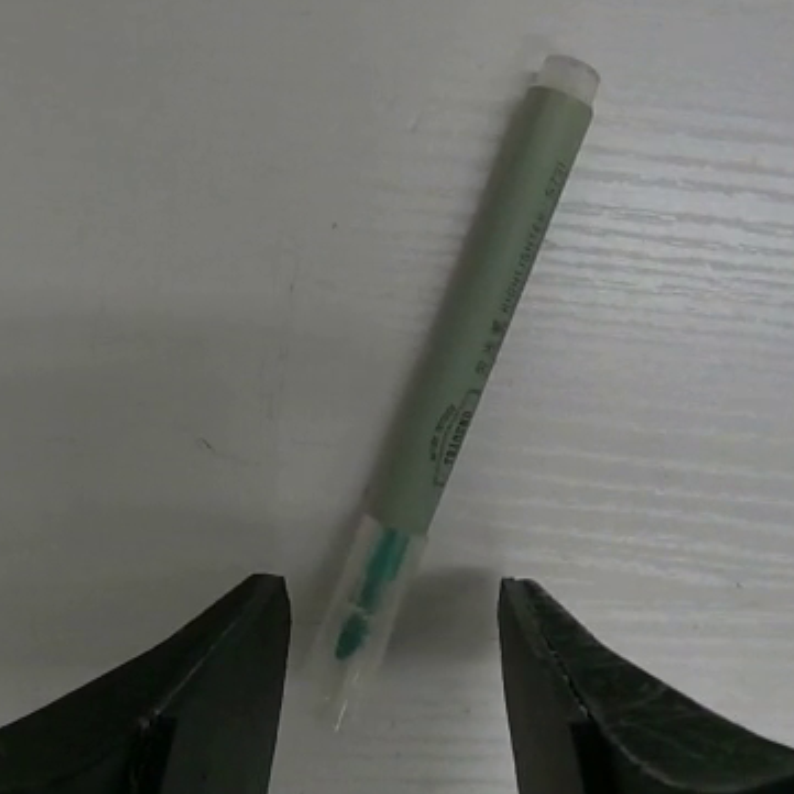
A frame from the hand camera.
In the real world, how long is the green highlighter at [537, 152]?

Approx. 118 mm.

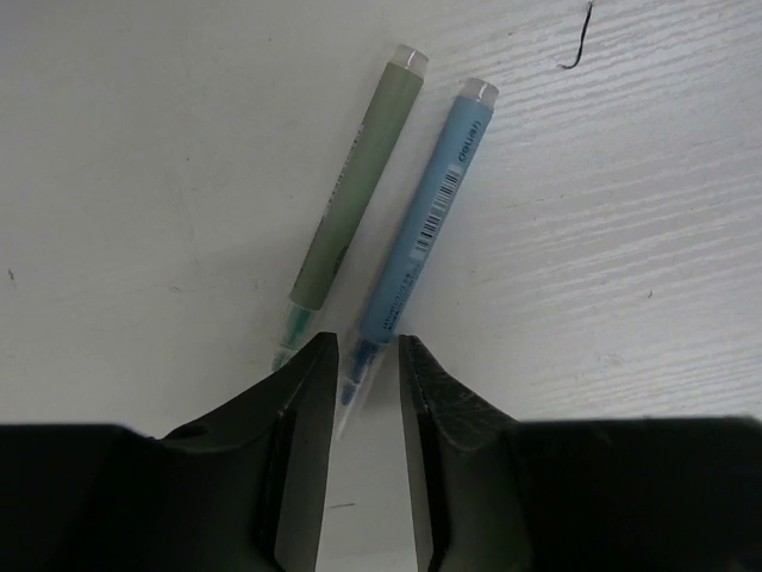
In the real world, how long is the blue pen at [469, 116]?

Approx. 114 mm.

